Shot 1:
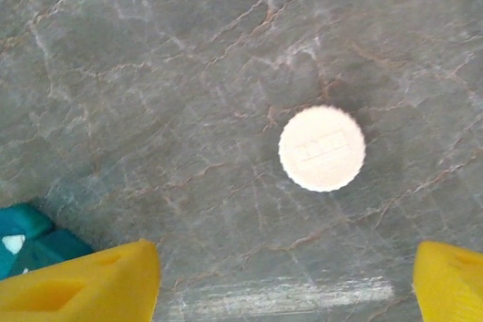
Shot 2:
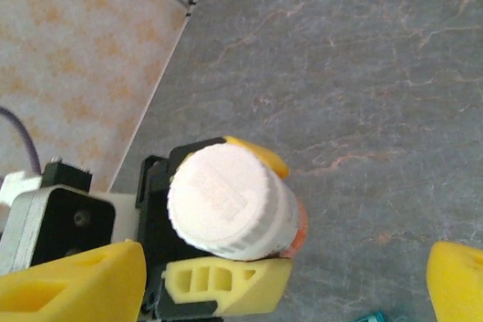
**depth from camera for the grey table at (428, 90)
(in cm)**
The grey table at (428, 90) sits about 44.9 cm away.

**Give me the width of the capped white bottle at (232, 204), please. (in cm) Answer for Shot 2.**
Around 4.0 cm across.

